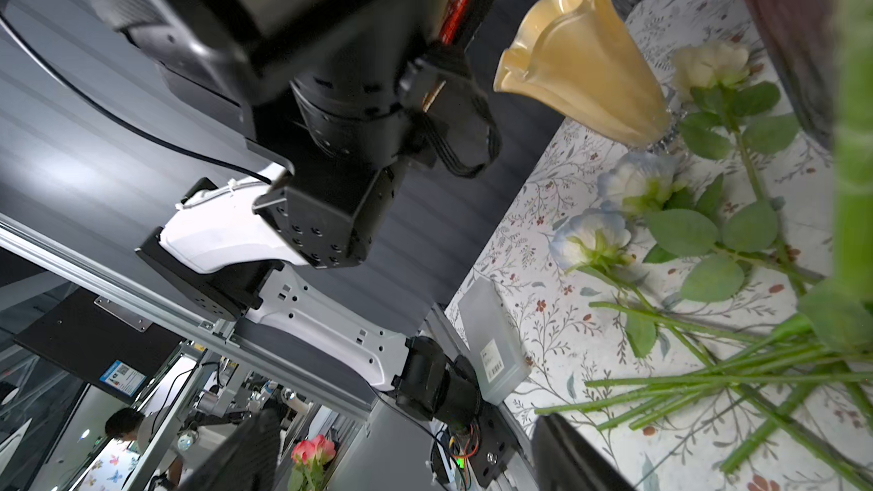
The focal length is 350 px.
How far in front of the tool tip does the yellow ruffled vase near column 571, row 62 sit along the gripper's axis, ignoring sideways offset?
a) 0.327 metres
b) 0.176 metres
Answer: a
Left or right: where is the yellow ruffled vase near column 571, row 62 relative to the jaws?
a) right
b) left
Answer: a
